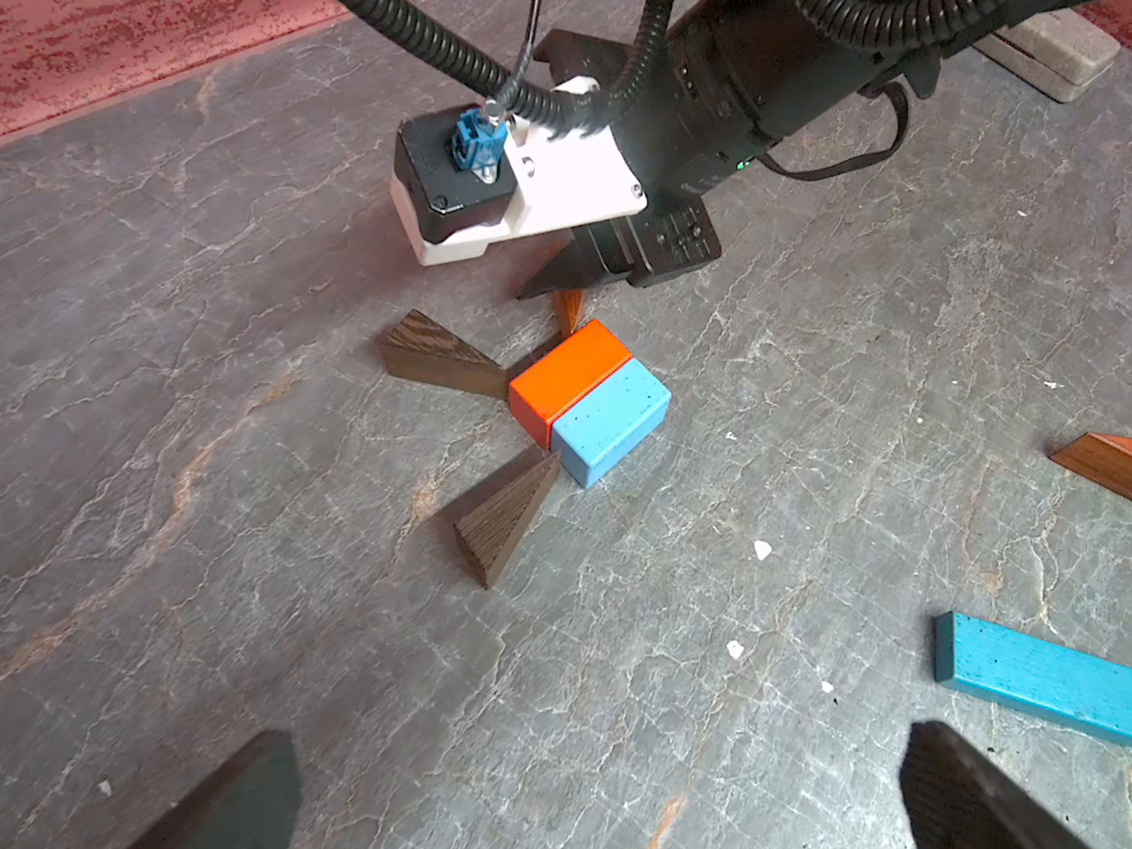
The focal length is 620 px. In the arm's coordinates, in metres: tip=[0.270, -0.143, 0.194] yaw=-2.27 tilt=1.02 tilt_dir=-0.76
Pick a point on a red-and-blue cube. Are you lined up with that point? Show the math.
Red-and-blue cube: pixel (588, 401)
Going straight down, the gripper lands at: (564, 787)
Offset right in the picture ≈ 0.007 m
Offset up in the picture ≈ 0.153 m
Picture right, in the arm's axes = (cos(yaw), sin(yaw)) = (cos(-2.27), sin(-2.27)) = (-0.644, -0.765)
Picture up, in the arm's axes = (-sin(yaw), cos(yaw)) = (0.765, -0.644)
Move = offset right · picture right + offset up · picture up = 0.007 · (-0.644, -0.765) + 0.153 · (0.765, -0.644) = (0.113, -0.104) m
Target = tip + move = (0.270, -0.143) + (0.113, -0.104) = (0.383, -0.247) m
Length of the move = √(0.113² + (-0.104)²) = 0.154 m
Lined up (within 0.02 m)? 0.154 ≥ 0.02, so no
